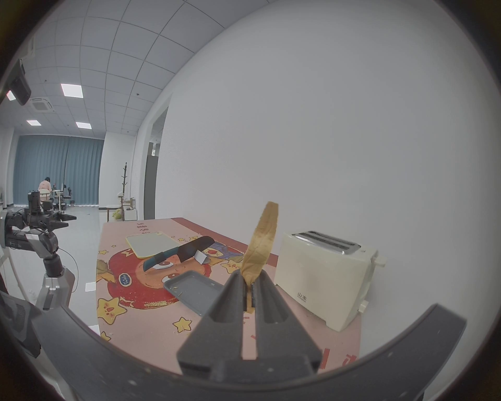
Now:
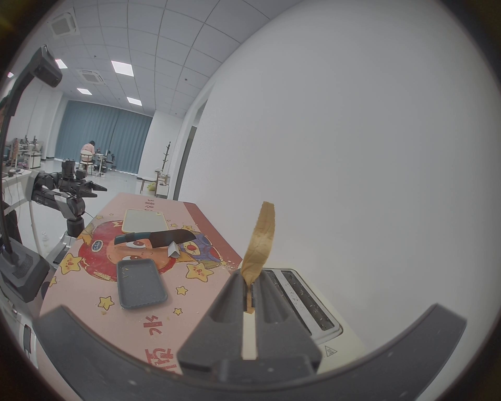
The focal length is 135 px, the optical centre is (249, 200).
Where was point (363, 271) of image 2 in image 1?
[352, 219]
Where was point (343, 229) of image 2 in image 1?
[331, 197]
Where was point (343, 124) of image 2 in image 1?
[315, 128]
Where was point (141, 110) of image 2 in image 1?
[91, 133]
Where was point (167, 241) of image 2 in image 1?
[189, 252]
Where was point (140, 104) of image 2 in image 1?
[90, 128]
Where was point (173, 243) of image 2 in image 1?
[199, 252]
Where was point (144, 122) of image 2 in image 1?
[96, 147]
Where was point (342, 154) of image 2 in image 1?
[318, 149]
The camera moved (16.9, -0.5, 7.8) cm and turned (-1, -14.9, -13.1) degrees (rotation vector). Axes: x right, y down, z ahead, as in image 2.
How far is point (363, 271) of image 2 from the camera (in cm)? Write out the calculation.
Same point in image 1: (352, 219)
Lens distortion: too large to triangulate
Depth ≈ 21.1 cm
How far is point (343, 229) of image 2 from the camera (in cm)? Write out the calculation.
Same point in image 1: (331, 197)
Lens distortion: too large to triangulate
Depth ≈ 26.7 cm
